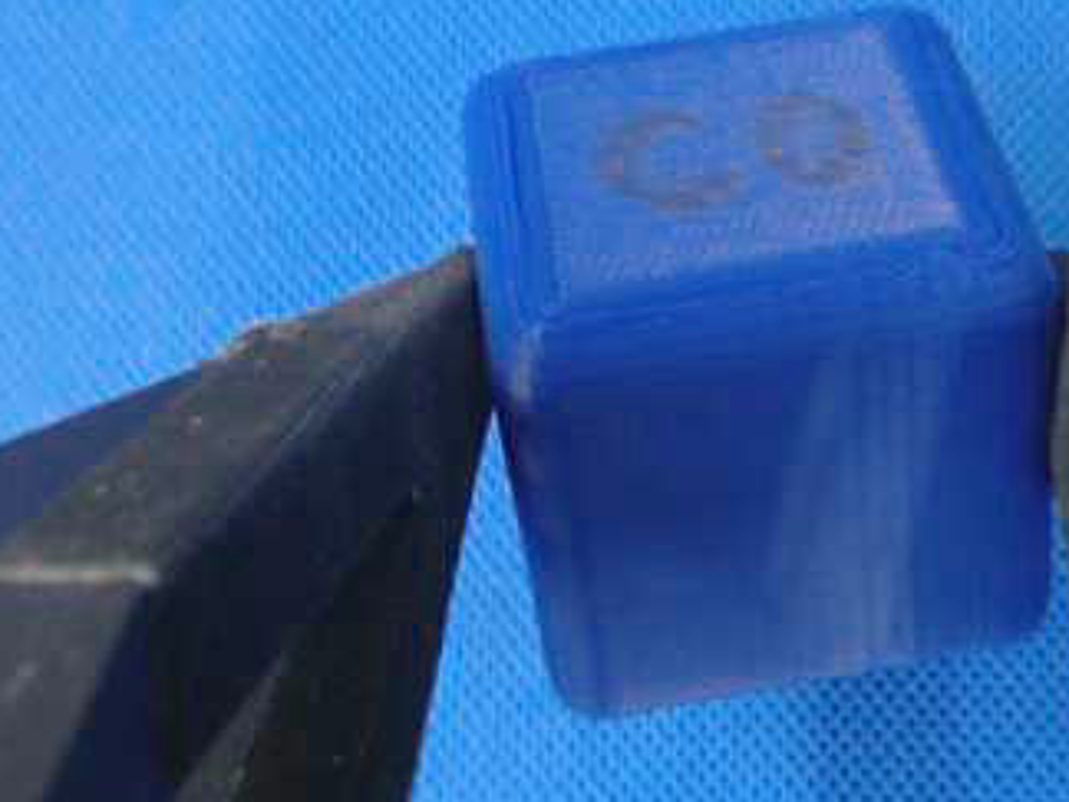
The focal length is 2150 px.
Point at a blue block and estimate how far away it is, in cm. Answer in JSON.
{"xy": [770, 292], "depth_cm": 13.3}
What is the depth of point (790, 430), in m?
0.137
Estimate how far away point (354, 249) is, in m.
0.214
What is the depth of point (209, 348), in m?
0.212
